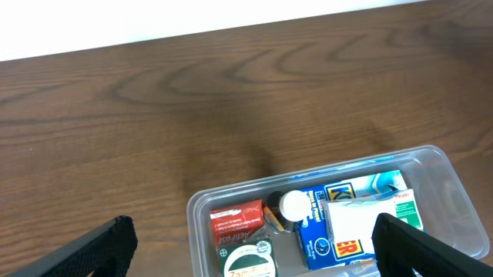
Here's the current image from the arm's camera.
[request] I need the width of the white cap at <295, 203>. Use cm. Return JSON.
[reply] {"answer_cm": 3.3}
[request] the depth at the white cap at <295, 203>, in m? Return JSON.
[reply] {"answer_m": 0.253}
